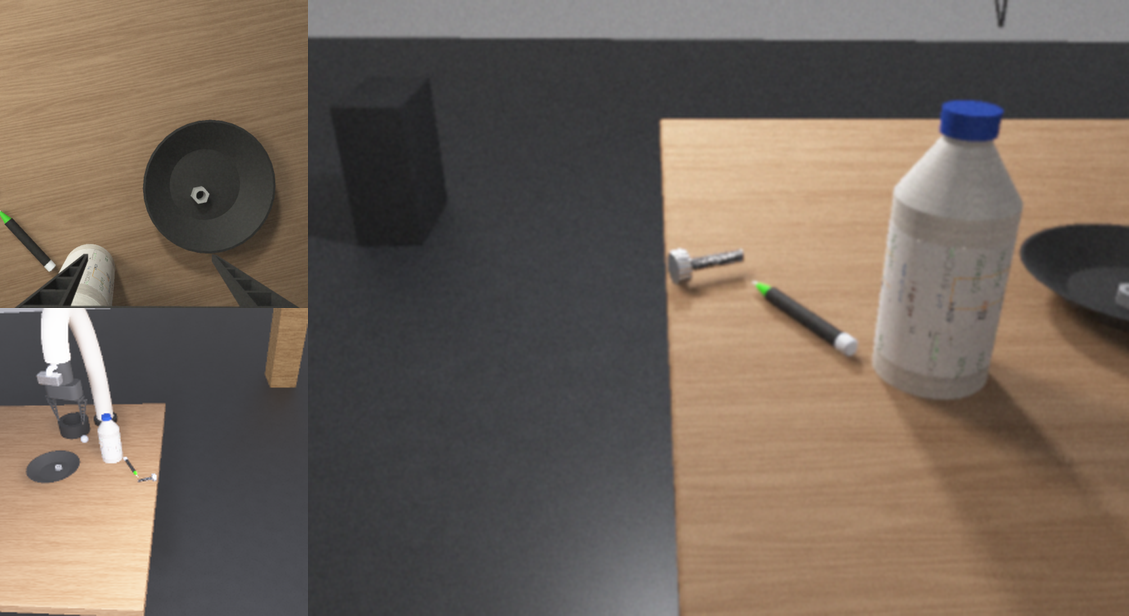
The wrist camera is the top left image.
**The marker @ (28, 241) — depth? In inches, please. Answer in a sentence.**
The estimated depth of the marker @ (28, 241) from the camera is 12.3 in.

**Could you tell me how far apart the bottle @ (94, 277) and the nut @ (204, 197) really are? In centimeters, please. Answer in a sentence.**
The direct distance between the bottle @ (94, 277) and the nut @ (204, 197) works out to 16.4 cm.

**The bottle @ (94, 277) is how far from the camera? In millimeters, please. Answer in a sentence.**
The distance between the lens and the bottle @ (94, 277) is 257 mm.

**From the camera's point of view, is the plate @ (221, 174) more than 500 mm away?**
No

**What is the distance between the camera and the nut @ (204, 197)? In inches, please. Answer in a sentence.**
The nut @ (204, 197) is at a depth of 13.2 in.

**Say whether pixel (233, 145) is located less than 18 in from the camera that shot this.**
Yes

